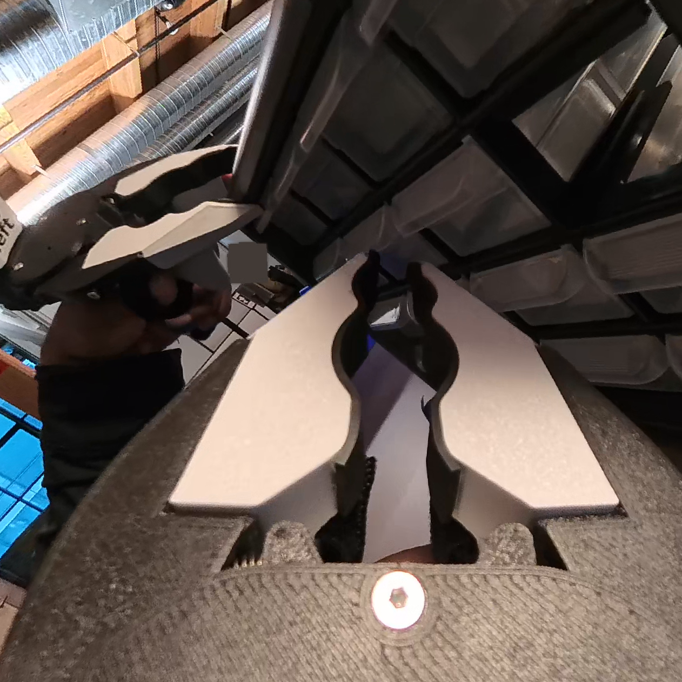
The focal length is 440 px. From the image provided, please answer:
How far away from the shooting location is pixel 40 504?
5.547 m

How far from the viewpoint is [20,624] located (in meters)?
0.060

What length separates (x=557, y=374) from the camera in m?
0.084

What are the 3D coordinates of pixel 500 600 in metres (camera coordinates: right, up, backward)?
(0.019, -0.030, -0.052)

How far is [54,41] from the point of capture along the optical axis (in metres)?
2.382

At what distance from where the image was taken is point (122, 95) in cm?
477.7

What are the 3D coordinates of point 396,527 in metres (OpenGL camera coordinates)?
(0.040, -0.122, -0.301)

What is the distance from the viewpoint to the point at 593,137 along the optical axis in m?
0.129

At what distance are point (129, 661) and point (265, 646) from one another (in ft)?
0.045

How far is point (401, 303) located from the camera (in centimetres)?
23.8

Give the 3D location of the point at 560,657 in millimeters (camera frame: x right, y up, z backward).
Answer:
(24, -33, -47)

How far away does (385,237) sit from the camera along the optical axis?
0.187 m

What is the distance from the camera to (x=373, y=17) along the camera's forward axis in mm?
90

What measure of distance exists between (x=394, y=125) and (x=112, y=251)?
7.18 inches
